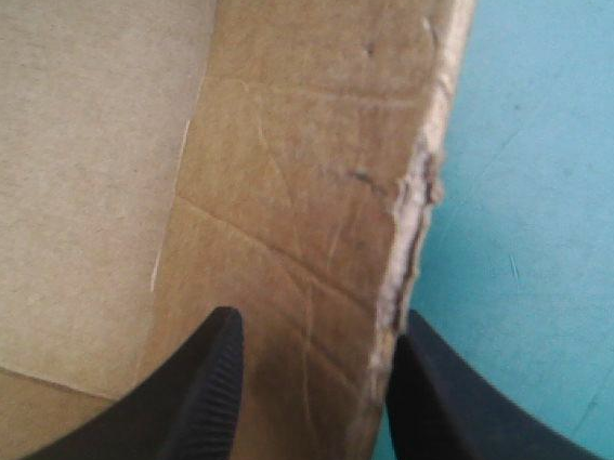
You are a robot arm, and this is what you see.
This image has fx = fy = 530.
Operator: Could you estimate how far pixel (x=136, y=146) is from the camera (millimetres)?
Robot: 199
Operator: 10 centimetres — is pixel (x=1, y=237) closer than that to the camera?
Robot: No.
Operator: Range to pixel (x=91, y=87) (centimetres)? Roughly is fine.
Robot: 20
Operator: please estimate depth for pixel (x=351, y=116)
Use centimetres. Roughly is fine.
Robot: 11
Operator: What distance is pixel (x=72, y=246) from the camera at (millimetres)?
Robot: 208
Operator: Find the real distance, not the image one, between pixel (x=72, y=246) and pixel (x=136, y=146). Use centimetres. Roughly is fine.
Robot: 5
